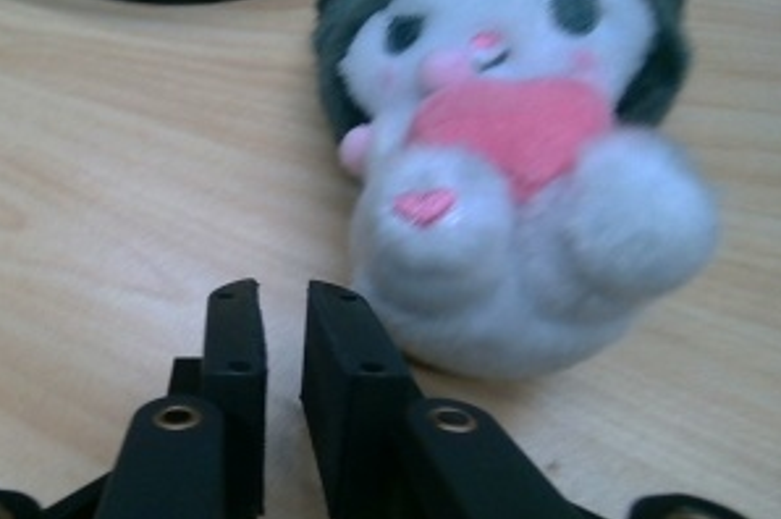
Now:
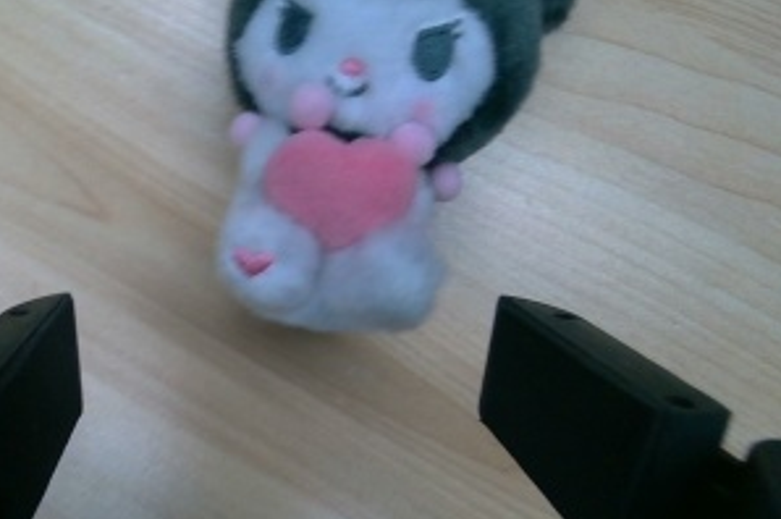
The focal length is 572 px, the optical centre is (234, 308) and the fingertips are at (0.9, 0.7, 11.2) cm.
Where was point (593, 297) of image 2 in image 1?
out of view
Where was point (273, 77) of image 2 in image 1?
[391, 74]
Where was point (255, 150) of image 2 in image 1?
[384, 137]
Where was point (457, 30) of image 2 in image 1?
out of view
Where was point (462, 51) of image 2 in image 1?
[609, 3]
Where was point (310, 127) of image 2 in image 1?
[456, 79]
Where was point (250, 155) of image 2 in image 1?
[379, 143]
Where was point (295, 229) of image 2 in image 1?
[475, 163]
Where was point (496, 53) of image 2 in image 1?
[648, 2]
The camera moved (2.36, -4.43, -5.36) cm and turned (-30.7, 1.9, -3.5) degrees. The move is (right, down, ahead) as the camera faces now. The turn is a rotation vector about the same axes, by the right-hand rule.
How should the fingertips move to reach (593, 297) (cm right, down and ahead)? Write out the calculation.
Match in image 1: out of view, so can't triangulate
Depth by eye ≈ 16.7 cm
Right of the camera = (x − centre x) × depth ÷ focal length = (593 − 234) × 16.7 ÷ 572 = 10.5 cm
Down from the camera = (y − centre y) × depth ÷ focal length = (297 − 308) × 16.7 ÷ 572 = -0.3 cm
From the fingertips = (right, down, depth) − fingertips = (10.5, -0.3, 16.7) − (0.9, 0.7, 11.2) = (9.6, -1.0, 5.5) cm
Between the fingers? no
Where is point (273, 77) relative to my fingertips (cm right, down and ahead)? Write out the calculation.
Match in image 1: (391, 74)
Lens distortion: small
Without the rotation = (391, 74) rotated by (30.7, -1.9, 3.5) degrees = (480, -423)
Parallax in y = -423 − 77 = -500 px
Pixels from centre = -423 − 308 = -731 px
Depth = (focal length × move down − pixels from centre × move ahead) ÷ parallax = (572 × (-4.43) − (-731) × (-5.36)) ÷ (-500) = (-2533.96 − 3918.16) ÷ (-500) = -6452.12 ÷ (-500) = 12.9 cm
Right of the camera = (x − centre x) × depth ÷ focal length = (273 − 234) × 12.9 ÷ 572 = 0.9 cm
Down from the camera = (y − centre y) × depth ÷ focal length = (77 − 308) × 12.9 ÷ 572 = -5.2 cm
From the fingertips = (right, down, depth) − fingertips = (0.9, -5.2, 12.9) − (0.9, 0.7, 11.2) = (0.0, -5.9, 1.7) cm
Between the fingers? no
